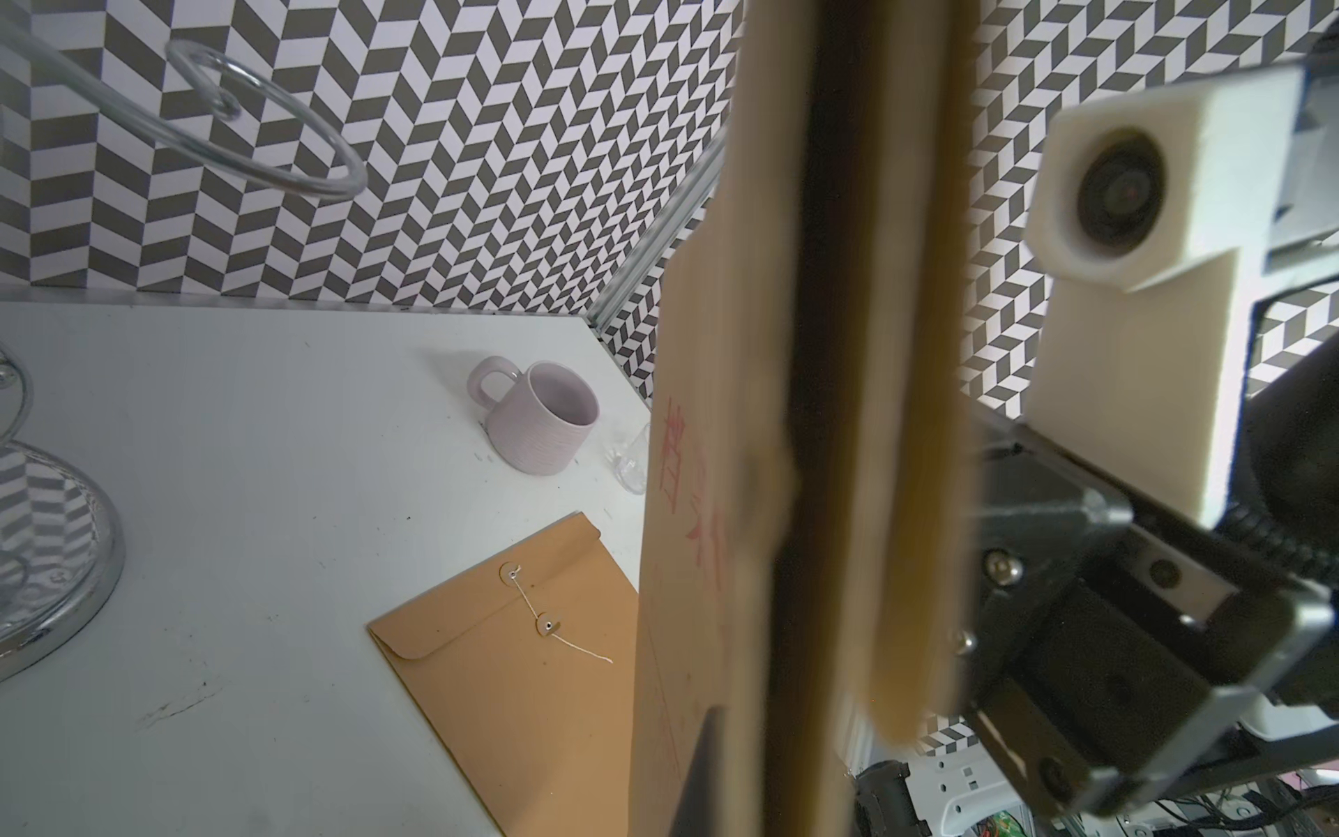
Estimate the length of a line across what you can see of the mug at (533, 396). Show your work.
True size ~ 11.6 cm
Opposite edges: (497, 452), (556, 363)
Size in pixels = sqrt((556 - 497)**2 + (452 - 363)**2) = 107 px
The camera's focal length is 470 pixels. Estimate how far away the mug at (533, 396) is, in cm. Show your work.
Depth = focal length * true size / size in pixels = 470 * 11.6 / 107 = 51.0 cm
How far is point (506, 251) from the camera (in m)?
0.604
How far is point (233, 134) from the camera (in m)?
0.347
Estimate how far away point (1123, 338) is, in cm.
10.5
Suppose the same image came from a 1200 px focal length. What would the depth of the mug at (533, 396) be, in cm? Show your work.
Depth = focal length * true size / size in pixels = 1200 * 11.6 / 107 = 130.1 cm
